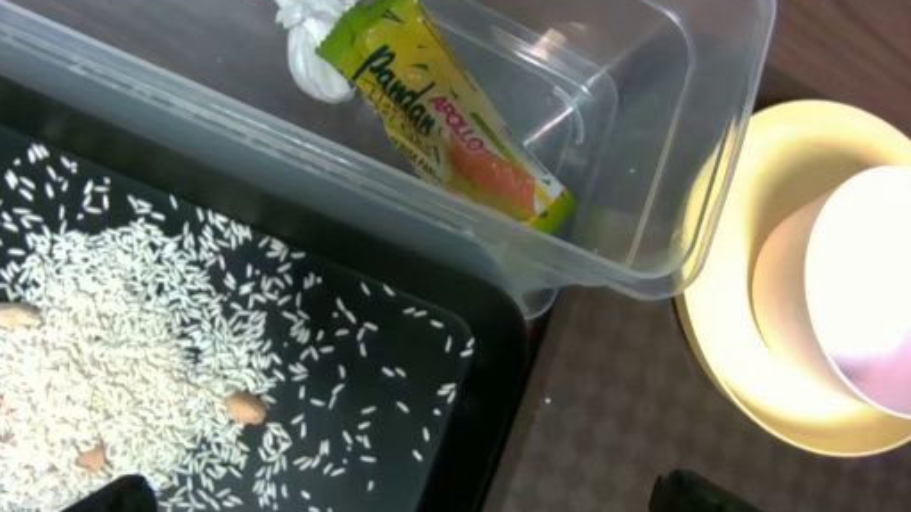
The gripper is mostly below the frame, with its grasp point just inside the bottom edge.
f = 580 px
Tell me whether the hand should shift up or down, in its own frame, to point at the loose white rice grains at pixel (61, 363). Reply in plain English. Go down.
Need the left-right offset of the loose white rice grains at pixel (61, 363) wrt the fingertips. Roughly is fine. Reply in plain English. Best guess: 14 cm left.
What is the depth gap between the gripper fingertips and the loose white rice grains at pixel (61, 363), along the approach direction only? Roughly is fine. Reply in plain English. Approximately 13 cm.
